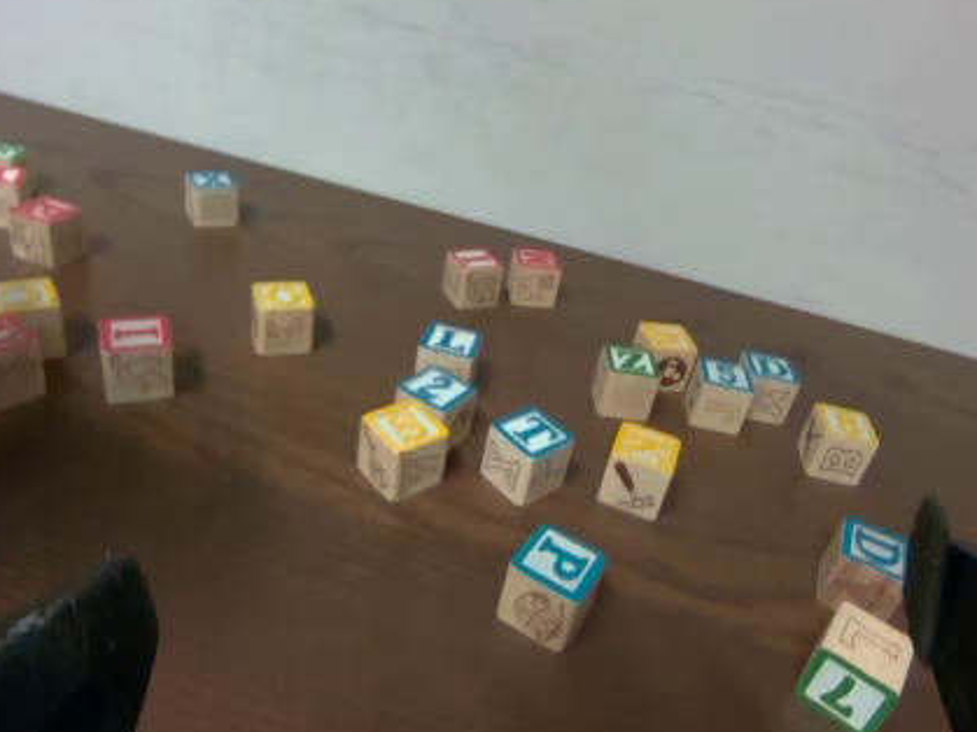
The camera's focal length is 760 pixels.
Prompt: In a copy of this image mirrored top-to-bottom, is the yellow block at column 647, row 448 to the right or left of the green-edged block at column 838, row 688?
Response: left

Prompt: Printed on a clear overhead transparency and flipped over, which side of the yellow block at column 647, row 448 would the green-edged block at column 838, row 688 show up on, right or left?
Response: left

